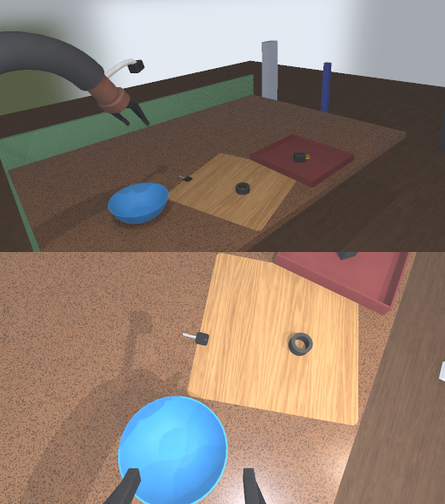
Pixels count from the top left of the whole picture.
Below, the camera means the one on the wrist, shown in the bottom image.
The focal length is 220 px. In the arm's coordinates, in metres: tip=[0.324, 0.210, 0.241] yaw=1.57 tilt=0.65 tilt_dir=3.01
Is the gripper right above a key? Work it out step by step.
Key: at (199, 338)
Spot straight below the gripper: (202, 447)
Gap right in the picture ~ -0.008 m
Gap up in the picture ~ 0.229 m
Picture right, in the arm's axes = (cos(yaw), sin(yaw)) = (cos(1.57), sin(1.57)) = (0.001, 1.000)
Picture up, in the arm's axes = (-sin(yaw), cos(yaw)) = (-1.000, 0.001)
Move = gap right * picture right + gap up * picture up = -0.008 * (0.001, 1.000) + 0.229 * (-1.000, 0.001) = (-0.229, -0.008) m
Target = tip + move = (0.324, 0.210) + (-0.229, -0.008) = (0.095, 0.202) m
Length of the move = sqrt((-0.229)**2 + (-0.008)**2) = 0.229 m
Lined up (within 0.02 m)? 0.229 >= 0.02, so no
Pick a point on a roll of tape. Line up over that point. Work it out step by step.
Roll of tape: at (304, 339)
Spot straight below the gripper: (202, 447)
Gap right in the picture ~ 0.228 m
Gap up in the picture ~ 0.228 m
Picture right, in the arm's axes = (cos(yaw), sin(yaw)) = (cos(1.57), sin(1.57)) = (0.001, 1.000)
Picture up, in the arm's axes = (-sin(yaw), cos(yaw)) = (-1.000, 0.001)
Move = gap right * picture right + gap up * picture up = 0.228 * (0.001, 1.000) + 0.228 * (-1.000, 0.001) = (-0.228, 0.228) m
Target = tip + move = (0.324, 0.210) + (-0.228, 0.228) = (0.096, 0.438) m
Length of the move = sqrt((-0.228)**2 + 0.228**2) = 0.322 m
Lined up before moving (within 0.02 m)? 0.322 >= 0.02, so no
